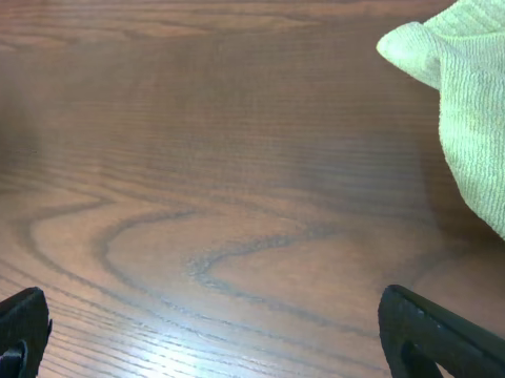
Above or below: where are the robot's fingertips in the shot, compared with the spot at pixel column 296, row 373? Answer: Above.
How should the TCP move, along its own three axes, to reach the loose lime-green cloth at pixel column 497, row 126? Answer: Right by 15.3 centimetres, up by 2.6 centimetres, forward by 10.7 centimetres.
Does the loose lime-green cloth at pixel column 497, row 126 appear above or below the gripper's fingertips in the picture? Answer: Above.
